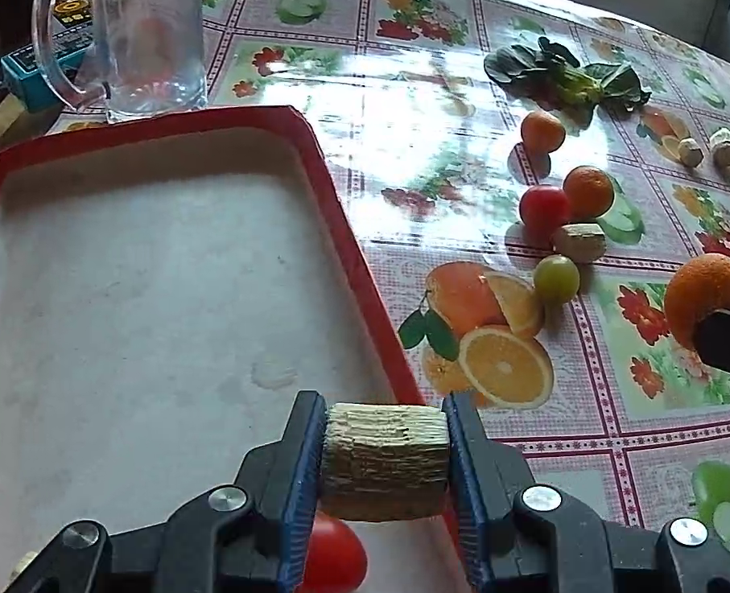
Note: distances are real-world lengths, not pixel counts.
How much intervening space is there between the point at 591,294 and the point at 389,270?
11.9cm

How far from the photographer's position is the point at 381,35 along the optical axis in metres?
0.43

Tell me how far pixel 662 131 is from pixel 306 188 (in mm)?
376

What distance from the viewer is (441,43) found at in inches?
17.10

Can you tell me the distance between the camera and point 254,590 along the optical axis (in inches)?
2.63

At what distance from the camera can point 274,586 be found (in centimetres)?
6.7

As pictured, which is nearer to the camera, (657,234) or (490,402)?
(490,402)

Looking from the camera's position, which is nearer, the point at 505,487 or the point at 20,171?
the point at 505,487

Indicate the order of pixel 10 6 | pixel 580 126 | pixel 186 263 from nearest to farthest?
pixel 186 263, pixel 580 126, pixel 10 6

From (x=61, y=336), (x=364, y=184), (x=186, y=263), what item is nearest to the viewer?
(x=61, y=336)

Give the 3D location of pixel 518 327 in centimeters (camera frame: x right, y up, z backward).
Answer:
(7.9, -1.6, -24.6)

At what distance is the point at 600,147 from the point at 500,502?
0.38m

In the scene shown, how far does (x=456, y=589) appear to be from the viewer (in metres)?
0.16

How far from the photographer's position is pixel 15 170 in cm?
25.3

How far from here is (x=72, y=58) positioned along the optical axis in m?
0.33

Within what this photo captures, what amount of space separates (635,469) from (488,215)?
17.5 cm

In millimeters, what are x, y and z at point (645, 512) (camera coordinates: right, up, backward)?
(127, -100, -185)

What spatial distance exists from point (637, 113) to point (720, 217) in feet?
0.48

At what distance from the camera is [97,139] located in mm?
269

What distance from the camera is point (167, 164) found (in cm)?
28.4

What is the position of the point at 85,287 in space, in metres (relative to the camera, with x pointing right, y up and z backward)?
(-0.143, 0.003, -0.226)

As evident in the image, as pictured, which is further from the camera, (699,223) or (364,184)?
(699,223)

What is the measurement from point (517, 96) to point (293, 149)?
23.2 centimetres
